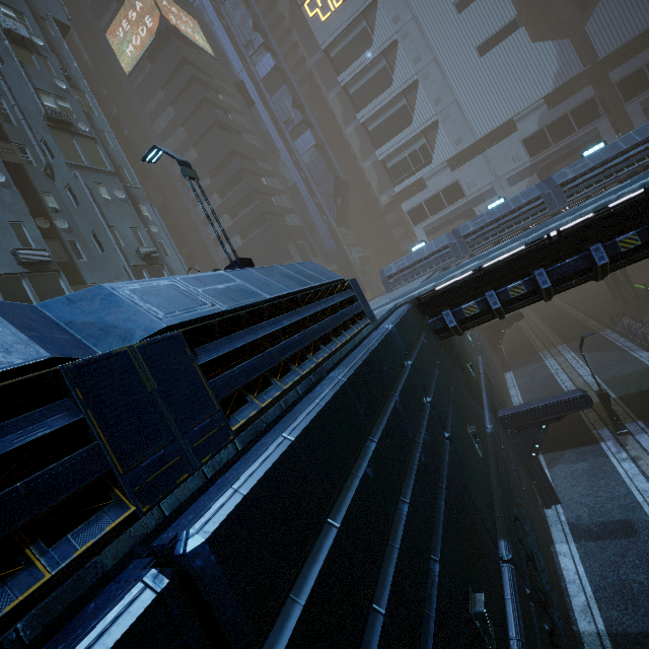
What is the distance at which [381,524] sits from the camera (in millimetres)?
3711

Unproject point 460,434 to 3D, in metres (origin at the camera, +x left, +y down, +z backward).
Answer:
(-3.47, 2.80, -8.27)

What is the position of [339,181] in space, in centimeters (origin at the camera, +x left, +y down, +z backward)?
(-213, -2082, -4709)

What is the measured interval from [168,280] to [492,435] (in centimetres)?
1255

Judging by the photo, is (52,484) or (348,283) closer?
(52,484)

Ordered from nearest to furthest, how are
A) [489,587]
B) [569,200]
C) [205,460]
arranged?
[205,460]
[489,587]
[569,200]

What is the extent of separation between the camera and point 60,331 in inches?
109

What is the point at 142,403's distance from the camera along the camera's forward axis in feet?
8.26

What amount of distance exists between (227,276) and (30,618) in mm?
3904

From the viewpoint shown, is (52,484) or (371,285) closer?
(52,484)

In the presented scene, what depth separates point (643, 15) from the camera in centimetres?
3425

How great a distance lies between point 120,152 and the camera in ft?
79.1

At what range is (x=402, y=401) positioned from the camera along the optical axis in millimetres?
5859

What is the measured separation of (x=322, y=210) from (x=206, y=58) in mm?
24324

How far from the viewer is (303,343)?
4809 mm

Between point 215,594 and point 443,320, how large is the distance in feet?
31.7

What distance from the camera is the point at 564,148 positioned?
129ft

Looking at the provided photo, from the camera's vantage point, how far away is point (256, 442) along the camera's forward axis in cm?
327

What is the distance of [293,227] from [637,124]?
4071 cm

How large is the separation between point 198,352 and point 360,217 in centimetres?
6569

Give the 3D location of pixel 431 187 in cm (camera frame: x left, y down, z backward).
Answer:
(-1503, -1931, -4559)

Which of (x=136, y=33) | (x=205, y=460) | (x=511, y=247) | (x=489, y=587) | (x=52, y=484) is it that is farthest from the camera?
(x=136, y=33)

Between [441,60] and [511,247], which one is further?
[441,60]
